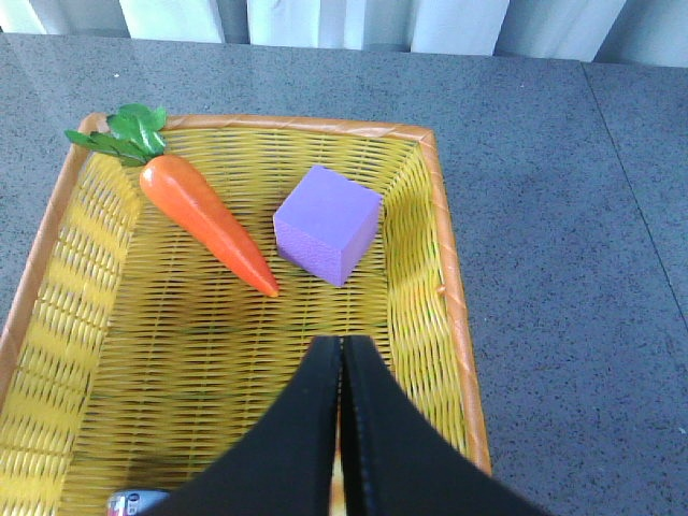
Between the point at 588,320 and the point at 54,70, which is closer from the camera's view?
the point at 588,320

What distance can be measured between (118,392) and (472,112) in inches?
16.82

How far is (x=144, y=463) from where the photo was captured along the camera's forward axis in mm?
349

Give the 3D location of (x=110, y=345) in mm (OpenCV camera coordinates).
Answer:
(-168, 73, 390)

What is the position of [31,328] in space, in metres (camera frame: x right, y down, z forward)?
(-0.192, 0.051, 0.332)

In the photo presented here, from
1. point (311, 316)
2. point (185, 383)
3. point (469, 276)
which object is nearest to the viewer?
point (185, 383)

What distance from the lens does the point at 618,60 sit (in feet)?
2.096

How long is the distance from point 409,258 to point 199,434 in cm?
19.9

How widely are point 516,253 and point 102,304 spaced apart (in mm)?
343

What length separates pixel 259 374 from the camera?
1.267 ft

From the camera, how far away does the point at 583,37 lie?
59.8 cm

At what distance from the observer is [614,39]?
0.621 meters

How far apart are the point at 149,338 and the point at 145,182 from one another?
0.118m

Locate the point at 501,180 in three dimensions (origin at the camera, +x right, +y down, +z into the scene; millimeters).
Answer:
(156, -64, 515)

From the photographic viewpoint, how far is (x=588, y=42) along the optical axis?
0.607m

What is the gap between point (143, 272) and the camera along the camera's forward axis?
1.390ft

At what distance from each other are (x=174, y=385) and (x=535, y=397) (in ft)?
0.875

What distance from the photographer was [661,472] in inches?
14.89

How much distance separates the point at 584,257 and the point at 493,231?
0.081 metres

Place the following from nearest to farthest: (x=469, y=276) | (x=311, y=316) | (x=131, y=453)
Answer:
(x=131, y=453)
(x=311, y=316)
(x=469, y=276)

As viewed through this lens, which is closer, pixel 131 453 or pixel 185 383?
pixel 131 453

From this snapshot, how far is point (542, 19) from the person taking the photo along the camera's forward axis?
584mm
